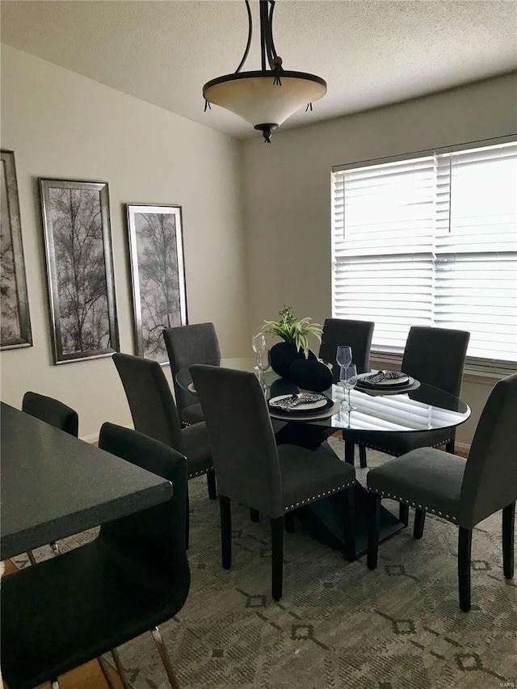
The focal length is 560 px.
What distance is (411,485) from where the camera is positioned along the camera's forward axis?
2326mm

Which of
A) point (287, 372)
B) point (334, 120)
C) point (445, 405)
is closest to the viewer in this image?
point (445, 405)

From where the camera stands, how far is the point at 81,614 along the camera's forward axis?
1.34 meters

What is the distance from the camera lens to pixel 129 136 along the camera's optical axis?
14.6 ft

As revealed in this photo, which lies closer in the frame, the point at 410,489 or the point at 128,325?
the point at 410,489

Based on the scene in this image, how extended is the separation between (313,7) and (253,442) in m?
2.32

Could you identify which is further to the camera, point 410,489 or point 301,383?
point 301,383

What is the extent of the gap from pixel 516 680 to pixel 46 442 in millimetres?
1697

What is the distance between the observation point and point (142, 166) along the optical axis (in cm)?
454

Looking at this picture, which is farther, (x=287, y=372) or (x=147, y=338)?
(x=147, y=338)

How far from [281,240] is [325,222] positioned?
0.52 metres

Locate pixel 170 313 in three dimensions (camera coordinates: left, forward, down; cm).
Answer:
(76, 484, -27)

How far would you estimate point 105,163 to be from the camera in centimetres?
431

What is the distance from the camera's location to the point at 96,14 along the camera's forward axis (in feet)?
10.5

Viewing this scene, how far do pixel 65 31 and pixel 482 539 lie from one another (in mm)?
3792

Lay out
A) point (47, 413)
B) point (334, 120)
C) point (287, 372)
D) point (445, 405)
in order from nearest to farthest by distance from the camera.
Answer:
point (47, 413)
point (445, 405)
point (287, 372)
point (334, 120)

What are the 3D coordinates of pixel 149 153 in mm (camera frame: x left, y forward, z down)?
(898, 4586, -1575)

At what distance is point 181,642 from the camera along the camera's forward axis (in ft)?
6.88

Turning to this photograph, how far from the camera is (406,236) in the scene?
4234 millimetres

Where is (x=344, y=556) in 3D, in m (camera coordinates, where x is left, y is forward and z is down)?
(-0.41, 2.63, 1.01)

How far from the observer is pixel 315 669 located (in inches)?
76.0

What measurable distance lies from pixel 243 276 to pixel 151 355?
132 centimetres

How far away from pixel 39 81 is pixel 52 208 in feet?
2.88
